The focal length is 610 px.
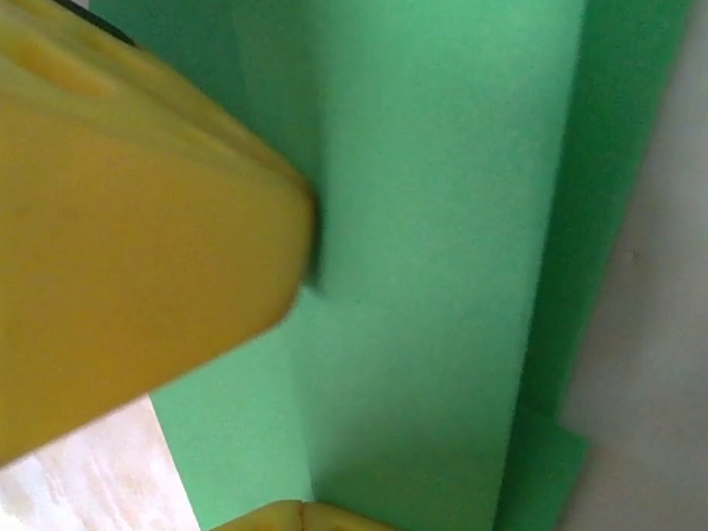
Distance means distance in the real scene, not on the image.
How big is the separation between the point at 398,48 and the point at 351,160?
0.51 inches

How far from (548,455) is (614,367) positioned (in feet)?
0.041

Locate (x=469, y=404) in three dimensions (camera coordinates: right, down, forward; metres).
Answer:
(0.013, 0.016, 0.069)

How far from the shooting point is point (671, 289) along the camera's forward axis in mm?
59

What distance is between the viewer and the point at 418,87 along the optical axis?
0.062 m

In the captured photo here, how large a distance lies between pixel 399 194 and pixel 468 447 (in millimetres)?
30

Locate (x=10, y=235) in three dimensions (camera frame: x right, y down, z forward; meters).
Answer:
(-0.024, -0.002, 0.040)

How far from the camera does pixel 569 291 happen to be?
63mm

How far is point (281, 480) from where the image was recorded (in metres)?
0.093

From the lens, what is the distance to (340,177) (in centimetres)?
7.1

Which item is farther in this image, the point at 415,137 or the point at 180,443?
the point at 180,443

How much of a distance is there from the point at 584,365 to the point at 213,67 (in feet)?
0.207

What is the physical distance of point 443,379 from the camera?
2.76 inches

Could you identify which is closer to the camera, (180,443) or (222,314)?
(222,314)

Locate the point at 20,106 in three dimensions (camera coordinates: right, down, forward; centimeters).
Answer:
(-2.2, -1.1, 3.9)

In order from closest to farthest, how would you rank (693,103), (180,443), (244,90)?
(693,103) < (244,90) < (180,443)

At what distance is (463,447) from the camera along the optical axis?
0.071 metres

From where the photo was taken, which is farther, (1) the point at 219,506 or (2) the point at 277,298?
(1) the point at 219,506

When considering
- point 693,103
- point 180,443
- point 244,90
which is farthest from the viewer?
point 180,443

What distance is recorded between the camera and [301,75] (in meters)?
0.072

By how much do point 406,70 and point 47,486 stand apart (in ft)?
0.476

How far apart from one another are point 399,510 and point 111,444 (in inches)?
3.02

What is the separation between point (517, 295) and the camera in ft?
0.206
